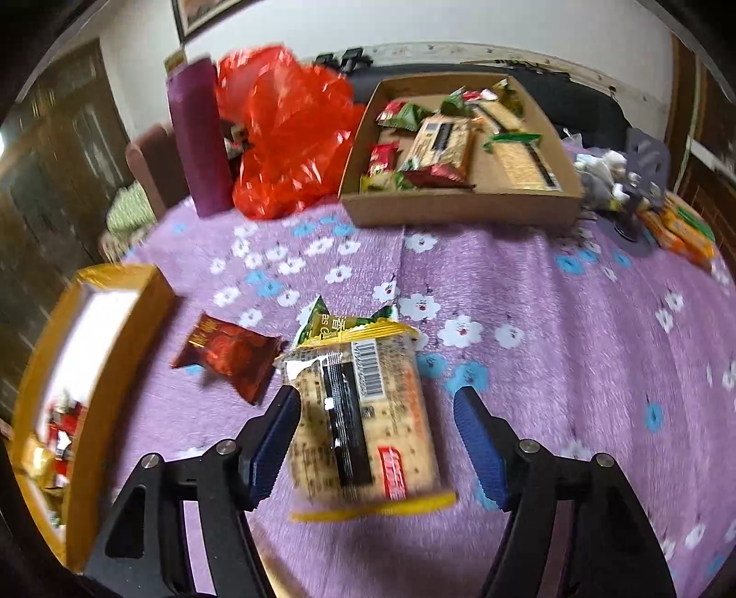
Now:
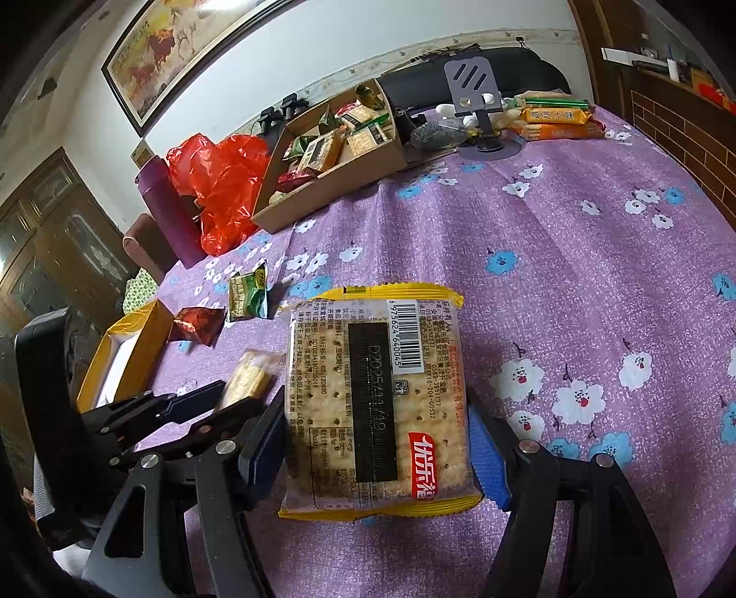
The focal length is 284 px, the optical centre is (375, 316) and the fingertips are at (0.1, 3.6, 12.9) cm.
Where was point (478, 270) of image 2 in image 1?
[642, 422]
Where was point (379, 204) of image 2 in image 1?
[548, 274]
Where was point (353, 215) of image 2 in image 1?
[504, 266]
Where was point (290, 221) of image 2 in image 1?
[393, 221]
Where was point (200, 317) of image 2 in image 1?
[240, 349]
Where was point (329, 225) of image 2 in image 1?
[473, 268]
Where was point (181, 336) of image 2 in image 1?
[198, 361]
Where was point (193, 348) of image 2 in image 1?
[214, 382]
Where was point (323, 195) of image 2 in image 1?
[462, 212]
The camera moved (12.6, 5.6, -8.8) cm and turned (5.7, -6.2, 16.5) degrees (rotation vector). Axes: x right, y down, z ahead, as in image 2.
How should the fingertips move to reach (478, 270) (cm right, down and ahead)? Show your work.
Same point in image 1: (642, 422)
Lens distortion: too large to triangulate
Depth: about 17.1 cm
Right of the camera: about 6.6 cm
Down from the camera: about -3.0 cm
From the fingertips = (right, down, depth) - fingertips = (6.6, -3.0, 17.1) - (0.1, 3.6, 12.9) = (6.5, -6.6, 4.2) cm
Between the fingers? no
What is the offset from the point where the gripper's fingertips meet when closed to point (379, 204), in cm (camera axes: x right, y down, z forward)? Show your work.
Same point in image 1: (548, 274)
Lens distortion: too large to triangulate
Depth: about 25.7 cm
Right of the camera: about 0.4 cm
Down from the camera: about -10.8 cm
From the fingertips = (right, down, depth) - fingertips = (0.4, -10.8, 25.7) - (0.1, 3.6, 12.9) = (0.3, -14.4, 12.8) cm
Between the fingers? no
